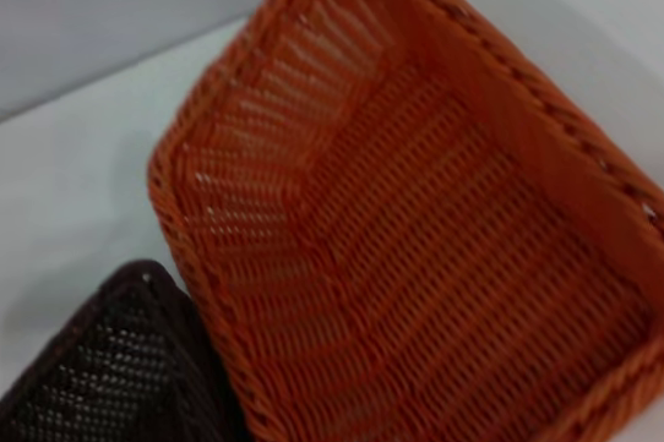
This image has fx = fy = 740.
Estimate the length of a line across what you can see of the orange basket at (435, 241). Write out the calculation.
Physical size ≈ 20.7 cm
Edge pixels: (244, 413), (563, 94)
Apparent size = sqrt((563 - 244)^2 + (413 - 94)^2) = 451 px
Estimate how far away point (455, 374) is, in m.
0.383
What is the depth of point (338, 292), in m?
0.437
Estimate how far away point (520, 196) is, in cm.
38.7
